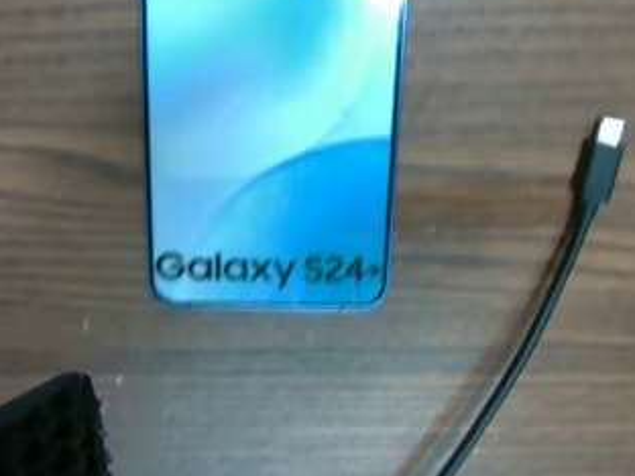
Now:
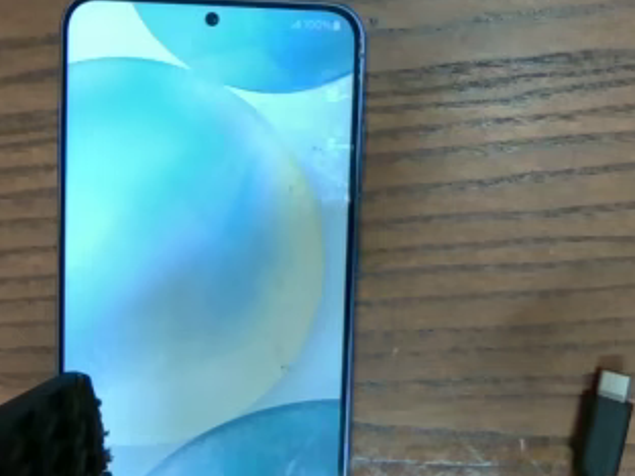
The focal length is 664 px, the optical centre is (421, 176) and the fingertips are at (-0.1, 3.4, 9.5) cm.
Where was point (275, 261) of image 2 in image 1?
[332, 18]
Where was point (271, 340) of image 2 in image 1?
[327, 87]
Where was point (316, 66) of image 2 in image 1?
out of view
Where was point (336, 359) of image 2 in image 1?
[388, 103]
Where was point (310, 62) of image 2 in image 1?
out of view
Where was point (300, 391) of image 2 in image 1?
[358, 129]
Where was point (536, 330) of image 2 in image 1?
[548, 86]
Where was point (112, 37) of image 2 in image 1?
out of view
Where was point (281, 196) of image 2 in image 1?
out of view
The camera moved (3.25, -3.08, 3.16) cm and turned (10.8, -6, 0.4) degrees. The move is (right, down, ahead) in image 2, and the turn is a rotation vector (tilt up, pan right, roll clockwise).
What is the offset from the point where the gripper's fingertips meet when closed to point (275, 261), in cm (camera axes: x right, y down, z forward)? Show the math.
Match in image 1: (332, 18)
Lens distortion: small
Corrected for the turn = (332, 18) rotated by (-10.8, 6, -0.4) degrees = (403, 147)
Parallax in x = 403 - 275 = 128 px
Pixels from centre = 403 - 421 = -18 px
Depth = (focal length * move right - pixels from centre * move ahead) / parallax = (664 * 3.25 - (-18) * 3.16) / 128 = (2158 - (-56.88)) / 128 = 2214.88 / 128 = 17.3 cm
Right of the camera = (x - centre x) * depth / focal length = (275 - 421) * 17.3 / 664 = -3.8 cm
Down from the camera = (y - centre y) * depth / focal length = (261 - 176) * 17.3 / 664 = 2.2 cm
From the fingertips = (right, down, depth) - fingertips = (-3.8, 2.2, 17.3) - (-0.1, 3.4, 9.5) = (-3.7, -1.2, 7.8) cm
Between the fingers? no
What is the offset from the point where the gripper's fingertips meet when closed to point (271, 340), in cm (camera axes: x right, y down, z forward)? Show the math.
Match in image 1: (327, 87)
Lens distortion: small
Corrected for the turn = (327, 87) rotated by (-10.8, 6, -0.4) degrees = (398, 213)
Parallax in x = 398 - 271 = 127 px
Pixels from centre = 398 - 421 = -23 px
Depth = (focal length * move right - pixels from centre * move ahead) / parallax = (664 * 3.25 - (-23) * 3.16) / 127 = (2158 - (-72.68)) / 127 = 2230.68 / 127 = 17.6 cm
Right of the camera = (x - centre x) * depth / focal length = (271 - 421) * 17.6 / 664 = -4.0 cm
Down from the camera = (y - centre y) * depth / focal length = (340 - 176) * 17.6 / 664 = 4.3 cm
From the fingertips = (right, down, depth) - fingertips = (-4.0, 4.3, 17.6) - (-0.1, 3.4, 9.5) = (-3.9, 0.9, 8.1) cm
Between the fingers? no
